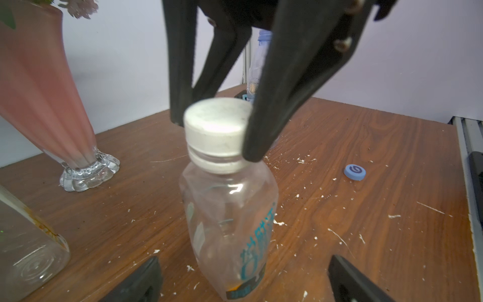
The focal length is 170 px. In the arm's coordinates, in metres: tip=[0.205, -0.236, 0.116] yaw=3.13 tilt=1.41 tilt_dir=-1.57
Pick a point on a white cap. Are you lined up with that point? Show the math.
White cap: at (217, 122)
Spot straight below the gripper: below the picture
Offset right in the picture ≈ -0.009 m
Offset up in the picture ≈ 0.028 m
Picture right, in the arm's axes = (cos(yaw), sin(yaw)) = (cos(3.13), sin(3.13)) = (-1.000, 0.012)
Picture up, in the arm's axes = (-sin(yaw), cos(yaw)) = (-0.012, -1.000)
Move = offset right * picture right + offset up * picture up = -0.009 * (-1.000, 0.012) + 0.028 * (-0.012, -1.000) = (0.009, -0.028) m
Target = tip + move = (0.205, -0.236) + (0.009, -0.028) = (0.214, -0.264) m
Distance to move = sqrt(0.009^2 + (-0.028)^2) = 0.029 m
Lined up (within 0.02 m)? 0.029 >= 0.02, so no
